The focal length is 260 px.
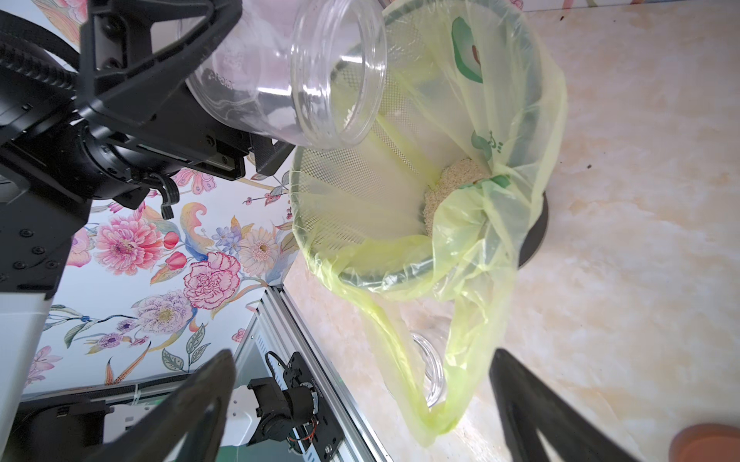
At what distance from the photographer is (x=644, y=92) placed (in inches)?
12.34

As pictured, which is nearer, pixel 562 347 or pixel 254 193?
pixel 562 347

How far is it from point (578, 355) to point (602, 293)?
0.236ft

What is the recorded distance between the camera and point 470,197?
0.144m

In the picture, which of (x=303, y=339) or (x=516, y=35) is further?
(x=303, y=339)

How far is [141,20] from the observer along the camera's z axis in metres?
0.139

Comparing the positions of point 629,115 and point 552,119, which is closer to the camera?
point 552,119

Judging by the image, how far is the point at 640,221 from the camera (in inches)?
11.48

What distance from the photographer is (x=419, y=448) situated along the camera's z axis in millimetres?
388

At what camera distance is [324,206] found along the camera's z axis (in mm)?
287

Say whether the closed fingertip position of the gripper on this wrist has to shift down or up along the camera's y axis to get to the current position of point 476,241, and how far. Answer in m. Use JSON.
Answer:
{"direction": "up", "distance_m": 0.040}

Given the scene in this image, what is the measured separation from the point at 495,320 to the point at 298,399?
499 millimetres

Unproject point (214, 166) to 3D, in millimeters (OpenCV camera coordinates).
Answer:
(-97, -34, 171)

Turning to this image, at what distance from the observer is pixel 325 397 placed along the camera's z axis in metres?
0.516

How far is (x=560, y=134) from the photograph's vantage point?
0.126m

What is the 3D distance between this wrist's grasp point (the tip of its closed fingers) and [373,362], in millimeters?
421

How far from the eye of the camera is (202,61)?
0.430 feet

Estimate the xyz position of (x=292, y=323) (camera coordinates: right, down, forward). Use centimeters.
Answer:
(-17.4, 23.8, 64.9)

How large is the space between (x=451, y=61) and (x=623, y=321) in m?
0.318

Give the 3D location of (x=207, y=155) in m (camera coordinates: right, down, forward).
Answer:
(-0.093, -0.037, 0.156)

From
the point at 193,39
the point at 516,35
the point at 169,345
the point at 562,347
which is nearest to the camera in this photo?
the point at 193,39

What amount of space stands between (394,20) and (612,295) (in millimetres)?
361

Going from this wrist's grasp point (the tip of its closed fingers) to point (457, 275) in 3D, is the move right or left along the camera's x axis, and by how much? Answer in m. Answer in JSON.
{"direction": "right", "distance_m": 0.056}

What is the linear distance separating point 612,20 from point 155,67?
0.529 meters

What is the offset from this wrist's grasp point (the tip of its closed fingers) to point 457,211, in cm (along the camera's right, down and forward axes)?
(5.4, -5.6, 5.3)

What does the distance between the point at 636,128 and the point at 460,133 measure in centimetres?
21.0

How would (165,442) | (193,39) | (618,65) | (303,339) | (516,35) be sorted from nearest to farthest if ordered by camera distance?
(165,442)
(193,39)
(516,35)
(618,65)
(303,339)
